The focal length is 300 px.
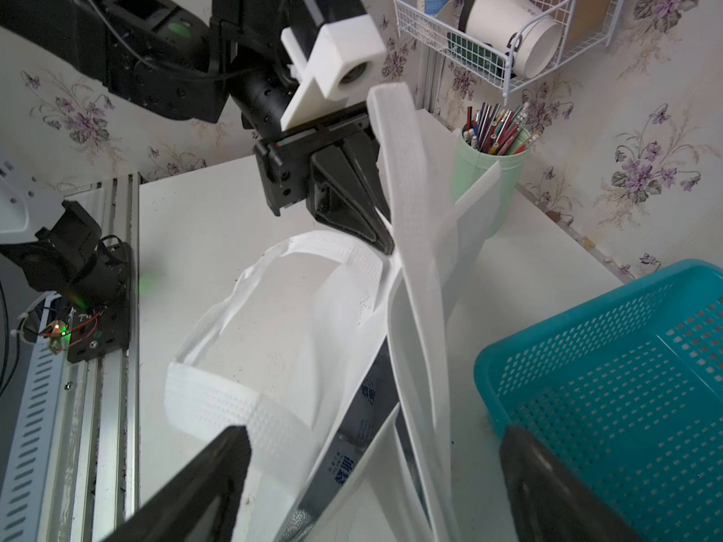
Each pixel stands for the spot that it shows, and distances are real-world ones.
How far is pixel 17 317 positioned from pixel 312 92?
0.578 meters

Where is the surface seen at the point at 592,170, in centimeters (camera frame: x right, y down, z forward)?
(40.0, -16.1, 51.1)

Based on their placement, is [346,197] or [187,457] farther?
[187,457]

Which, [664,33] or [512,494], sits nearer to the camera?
[512,494]

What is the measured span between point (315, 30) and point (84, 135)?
69.6 cm

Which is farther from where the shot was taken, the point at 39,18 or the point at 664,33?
the point at 664,33

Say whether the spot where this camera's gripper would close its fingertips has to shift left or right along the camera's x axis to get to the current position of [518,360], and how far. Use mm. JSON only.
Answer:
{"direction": "right", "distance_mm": 165}

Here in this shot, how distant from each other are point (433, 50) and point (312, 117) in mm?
689

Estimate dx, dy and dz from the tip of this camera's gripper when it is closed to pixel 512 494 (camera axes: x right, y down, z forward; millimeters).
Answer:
(40, 9, -10)

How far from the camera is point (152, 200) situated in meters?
0.625

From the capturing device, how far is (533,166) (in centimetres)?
61.3

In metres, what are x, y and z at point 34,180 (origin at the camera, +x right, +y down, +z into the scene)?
(-0.361, -0.093, 0.347)

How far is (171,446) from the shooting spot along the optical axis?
36.4 centimetres

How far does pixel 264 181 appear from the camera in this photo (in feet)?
0.756

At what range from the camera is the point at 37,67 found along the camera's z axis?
20.43 inches

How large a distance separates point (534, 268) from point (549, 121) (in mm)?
272

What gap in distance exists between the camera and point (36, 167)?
0.608m

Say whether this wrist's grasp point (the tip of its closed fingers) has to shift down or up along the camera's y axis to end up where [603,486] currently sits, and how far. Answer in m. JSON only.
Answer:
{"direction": "down", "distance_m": 0.166}

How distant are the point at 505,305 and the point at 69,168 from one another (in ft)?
2.823

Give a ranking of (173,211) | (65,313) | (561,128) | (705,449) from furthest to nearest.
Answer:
(173,211)
(561,128)
(65,313)
(705,449)

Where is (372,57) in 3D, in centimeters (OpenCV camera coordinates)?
(0.6, -10.4, 15.7)

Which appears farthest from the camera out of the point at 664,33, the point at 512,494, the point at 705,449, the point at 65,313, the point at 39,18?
the point at 65,313

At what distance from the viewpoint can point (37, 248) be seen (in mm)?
362

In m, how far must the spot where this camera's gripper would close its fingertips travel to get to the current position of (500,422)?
0.221

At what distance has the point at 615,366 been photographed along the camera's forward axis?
392mm

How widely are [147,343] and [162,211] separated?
10.84 inches

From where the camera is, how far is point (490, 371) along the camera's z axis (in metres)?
0.304
